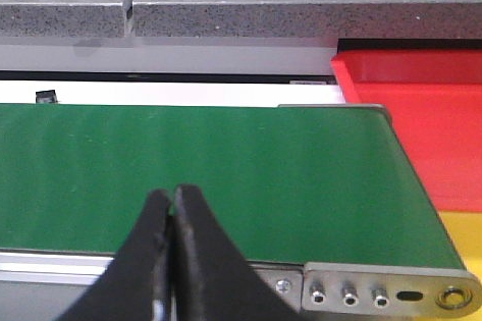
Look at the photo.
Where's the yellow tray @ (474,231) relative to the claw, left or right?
right

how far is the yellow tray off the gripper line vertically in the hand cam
down by 12.7 cm

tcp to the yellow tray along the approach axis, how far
around 17.5 cm

